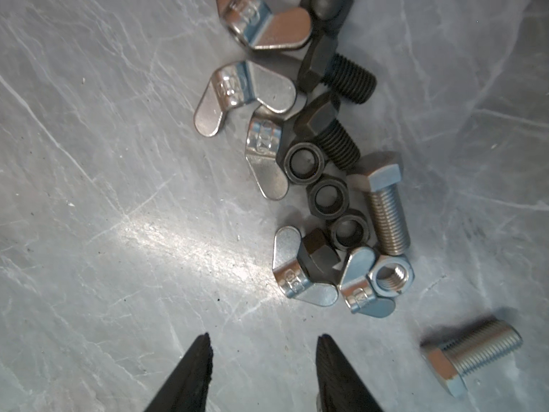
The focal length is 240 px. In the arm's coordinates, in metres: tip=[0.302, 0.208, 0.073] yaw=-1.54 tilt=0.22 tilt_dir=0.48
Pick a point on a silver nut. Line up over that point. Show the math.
Silver nut: pixel (392, 276)
Where the gripper would land: (270, 268)
Gap right in the image ≈ 0.070 m
Gap up in the image ≈ 0.003 m
Image right, in the arm's axes = (cos(yaw), sin(yaw)) = (cos(-1.54), sin(-1.54)) = (0.031, -1.000)
Image up, in the arm's axes = (-sin(yaw), cos(yaw)) = (1.000, 0.031)
Move = gap right * image right + gap up * image up = 0.070 * (0.031, -1.000) + 0.003 * (1.000, 0.031) = (0.005, -0.070) m
Target = tip + move = (0.302, 0.208) + (0.005, -0.070) = (0.307, 0.138) m
Distance to move = sqrt(0.005^2 + (-0.070)^2) = 0.070 m
Lined up before the move (within 0.02 m)? 0.070 >= 0.02, so no
